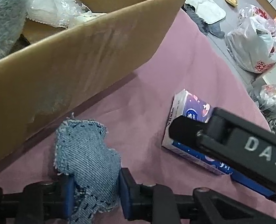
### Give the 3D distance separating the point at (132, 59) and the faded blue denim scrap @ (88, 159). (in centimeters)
7.7

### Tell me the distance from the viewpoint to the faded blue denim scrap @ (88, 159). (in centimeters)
12.7

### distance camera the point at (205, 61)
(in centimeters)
26.1

